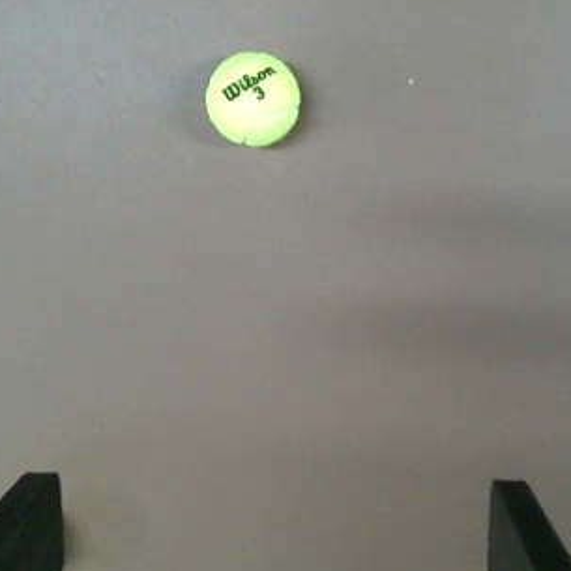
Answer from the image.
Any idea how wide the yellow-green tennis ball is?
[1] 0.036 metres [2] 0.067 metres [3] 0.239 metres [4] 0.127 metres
[2] 0.067 metres
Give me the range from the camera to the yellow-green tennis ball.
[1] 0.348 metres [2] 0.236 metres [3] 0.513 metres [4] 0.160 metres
[3] 0.513 metres
